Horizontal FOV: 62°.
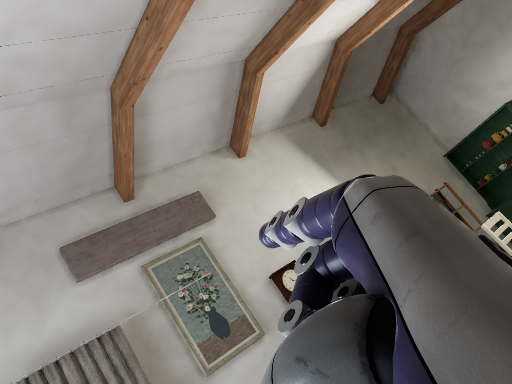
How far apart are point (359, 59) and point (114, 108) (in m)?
3.71

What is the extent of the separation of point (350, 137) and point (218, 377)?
12.495ft

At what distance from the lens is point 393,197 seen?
120mm

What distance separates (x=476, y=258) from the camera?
0.301 feet

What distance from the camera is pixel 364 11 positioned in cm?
485.8

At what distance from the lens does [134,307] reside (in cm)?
383.5

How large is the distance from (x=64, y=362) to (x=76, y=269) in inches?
32.22

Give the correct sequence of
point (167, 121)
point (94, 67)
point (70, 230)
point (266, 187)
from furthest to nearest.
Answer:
1. point (266, 187)
2. point (167, 121)
3. point (70, 230)
4. point (94, 67)

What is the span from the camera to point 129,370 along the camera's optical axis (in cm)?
339.6

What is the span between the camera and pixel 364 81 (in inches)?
256.59

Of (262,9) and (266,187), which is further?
(266,187)

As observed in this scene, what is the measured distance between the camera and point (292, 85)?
5.36 metres

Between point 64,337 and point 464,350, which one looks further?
point 64,337

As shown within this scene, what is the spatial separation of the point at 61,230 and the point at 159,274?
0.99 metres

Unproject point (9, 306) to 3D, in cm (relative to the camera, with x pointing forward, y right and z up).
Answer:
(348.5, -200.0, -92.9)

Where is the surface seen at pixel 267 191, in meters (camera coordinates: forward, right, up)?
(5.097, 0.136, 0.006)

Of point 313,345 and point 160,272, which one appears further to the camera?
point 160,272

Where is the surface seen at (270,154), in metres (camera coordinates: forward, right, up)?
(5.437, 0.184, 0.475)

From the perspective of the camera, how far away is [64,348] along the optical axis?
3.47 metres

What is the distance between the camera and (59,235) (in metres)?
3.94

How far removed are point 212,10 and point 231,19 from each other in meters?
0.32

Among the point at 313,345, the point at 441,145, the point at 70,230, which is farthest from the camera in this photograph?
the point at 441,145

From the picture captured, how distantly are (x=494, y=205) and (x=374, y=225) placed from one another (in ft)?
23.80
